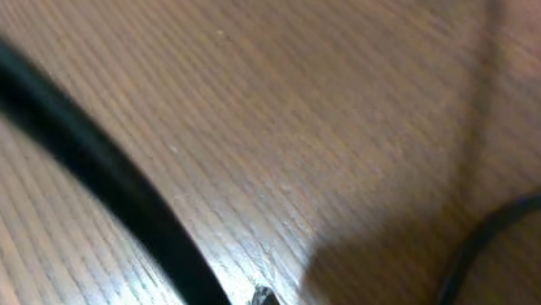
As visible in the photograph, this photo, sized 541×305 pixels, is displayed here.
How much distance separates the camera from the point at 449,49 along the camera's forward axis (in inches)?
4.81

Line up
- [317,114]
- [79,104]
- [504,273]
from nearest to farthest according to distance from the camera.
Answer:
[504,273] < [317,114] < [79,104]

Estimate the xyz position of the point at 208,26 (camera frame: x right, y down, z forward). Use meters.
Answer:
(-0.021, -0.043, 0.145)

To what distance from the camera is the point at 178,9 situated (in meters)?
0.149

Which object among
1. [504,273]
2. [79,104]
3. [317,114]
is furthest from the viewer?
[79,104]

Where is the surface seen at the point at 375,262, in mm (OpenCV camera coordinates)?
(28, 30, 116)

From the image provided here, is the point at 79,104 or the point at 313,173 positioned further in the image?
the point at 79,104

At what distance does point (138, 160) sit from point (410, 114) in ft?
0.287

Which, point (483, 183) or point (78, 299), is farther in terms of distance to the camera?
point (78, 299)

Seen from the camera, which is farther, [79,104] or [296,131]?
[79,104]

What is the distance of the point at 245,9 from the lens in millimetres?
142

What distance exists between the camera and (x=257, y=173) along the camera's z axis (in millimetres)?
130

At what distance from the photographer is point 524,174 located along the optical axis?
111 mm

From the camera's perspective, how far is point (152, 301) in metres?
0.130

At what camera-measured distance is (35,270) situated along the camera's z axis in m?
0.145

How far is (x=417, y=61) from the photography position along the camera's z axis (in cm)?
12.4

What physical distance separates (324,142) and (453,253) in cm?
4.5

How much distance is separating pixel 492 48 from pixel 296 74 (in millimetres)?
53

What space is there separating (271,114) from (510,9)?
0.228 feet

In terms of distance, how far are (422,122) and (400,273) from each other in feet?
0.136

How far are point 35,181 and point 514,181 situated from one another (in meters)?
0.156

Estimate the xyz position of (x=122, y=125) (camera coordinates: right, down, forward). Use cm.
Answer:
(-5.3, -1.0, 14.6)

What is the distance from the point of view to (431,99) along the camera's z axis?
0.121 meters
